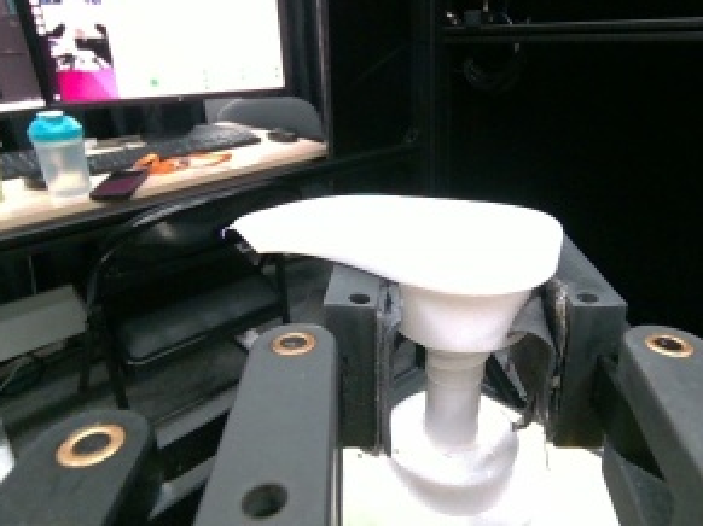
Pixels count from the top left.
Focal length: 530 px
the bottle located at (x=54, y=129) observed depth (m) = 0.984
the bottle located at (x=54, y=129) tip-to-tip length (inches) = 6.3
